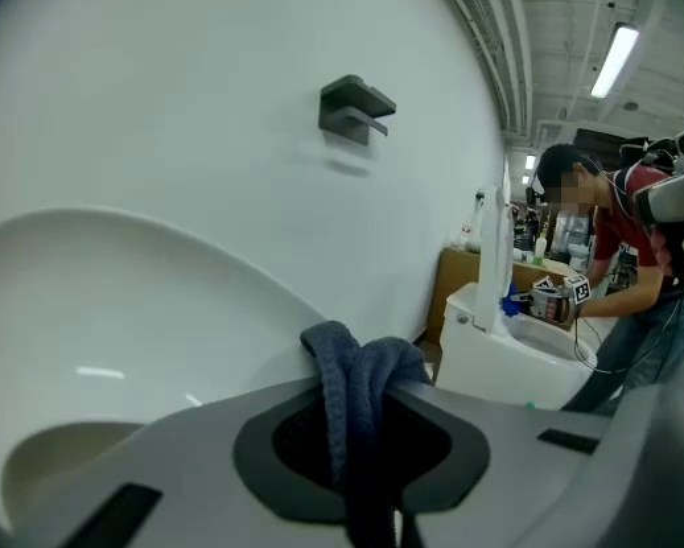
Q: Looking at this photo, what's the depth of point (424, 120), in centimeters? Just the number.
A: 67.8
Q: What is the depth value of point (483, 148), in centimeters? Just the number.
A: 160.6
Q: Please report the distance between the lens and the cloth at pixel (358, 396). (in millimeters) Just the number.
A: 78
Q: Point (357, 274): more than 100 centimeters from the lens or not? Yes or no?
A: No
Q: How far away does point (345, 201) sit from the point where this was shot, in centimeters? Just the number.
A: 49.5
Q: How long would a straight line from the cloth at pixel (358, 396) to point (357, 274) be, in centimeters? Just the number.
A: 52.2
